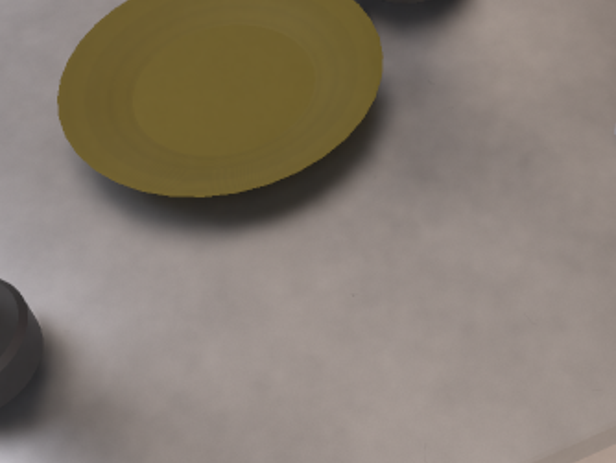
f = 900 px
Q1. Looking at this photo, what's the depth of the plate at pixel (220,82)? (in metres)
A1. 0.653 meters

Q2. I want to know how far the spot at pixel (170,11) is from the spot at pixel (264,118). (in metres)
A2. 0.139 meters

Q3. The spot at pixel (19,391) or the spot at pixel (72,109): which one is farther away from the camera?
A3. The spot at pixel (72,109)

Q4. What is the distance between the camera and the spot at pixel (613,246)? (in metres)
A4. 0.541 meters

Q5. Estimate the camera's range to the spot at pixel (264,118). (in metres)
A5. 0.626 meters

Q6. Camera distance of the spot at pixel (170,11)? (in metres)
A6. 0.693 meters

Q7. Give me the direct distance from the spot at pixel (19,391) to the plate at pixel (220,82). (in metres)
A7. 0.257 meters

